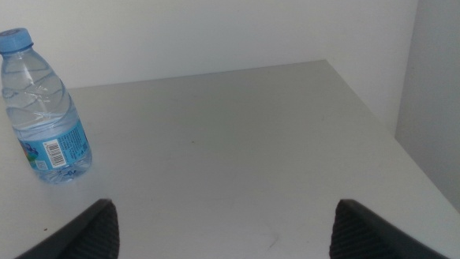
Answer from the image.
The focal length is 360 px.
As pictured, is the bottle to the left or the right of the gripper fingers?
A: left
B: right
A: left
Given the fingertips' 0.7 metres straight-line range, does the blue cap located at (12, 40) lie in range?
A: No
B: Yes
B: Yes
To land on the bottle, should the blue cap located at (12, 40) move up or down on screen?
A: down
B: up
A: down
